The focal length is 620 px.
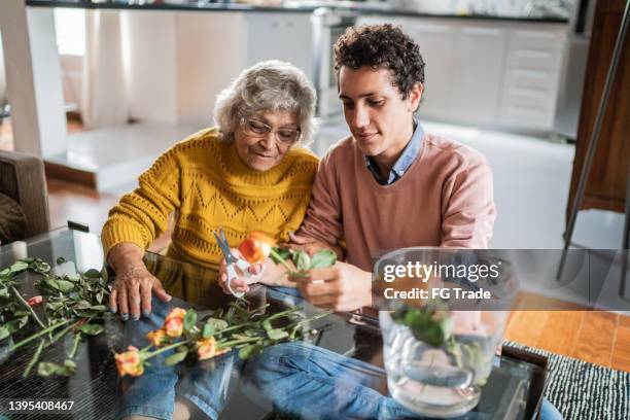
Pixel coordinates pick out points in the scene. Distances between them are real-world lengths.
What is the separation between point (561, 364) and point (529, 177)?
2264 mm

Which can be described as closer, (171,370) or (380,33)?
(171,370)

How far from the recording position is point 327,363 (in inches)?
45.5

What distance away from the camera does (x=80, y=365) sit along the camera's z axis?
1.13 meters

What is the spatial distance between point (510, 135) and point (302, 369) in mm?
4601

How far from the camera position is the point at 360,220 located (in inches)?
60.8

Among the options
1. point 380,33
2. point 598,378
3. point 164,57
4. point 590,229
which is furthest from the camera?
point 164,57

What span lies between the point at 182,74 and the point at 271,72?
353 centimetres

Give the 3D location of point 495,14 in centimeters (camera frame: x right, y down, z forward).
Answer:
(158, -170, 544)

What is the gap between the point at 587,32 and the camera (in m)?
4.52

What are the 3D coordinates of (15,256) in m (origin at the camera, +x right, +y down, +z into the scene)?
(-0.76, 0.12, 1.58)

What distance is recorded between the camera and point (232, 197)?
161cm

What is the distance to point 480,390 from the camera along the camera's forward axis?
1011 mm

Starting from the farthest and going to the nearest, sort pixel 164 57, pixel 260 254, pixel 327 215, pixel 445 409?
1. pixel 164 57
2. pixel 327 215
3. pixel 445 409
4. pixel 260 254

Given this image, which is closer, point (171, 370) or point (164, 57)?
point (171, 370)

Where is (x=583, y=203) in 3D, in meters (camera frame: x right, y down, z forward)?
(1.23, -0.03, 2.87)

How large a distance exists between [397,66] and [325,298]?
0.52m

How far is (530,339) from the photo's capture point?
218 centimetres

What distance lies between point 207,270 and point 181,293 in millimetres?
135

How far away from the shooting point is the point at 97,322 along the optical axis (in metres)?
1.26

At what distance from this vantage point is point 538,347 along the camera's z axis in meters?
2.12

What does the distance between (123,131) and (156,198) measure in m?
3.32

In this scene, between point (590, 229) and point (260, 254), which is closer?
point (260, 254)
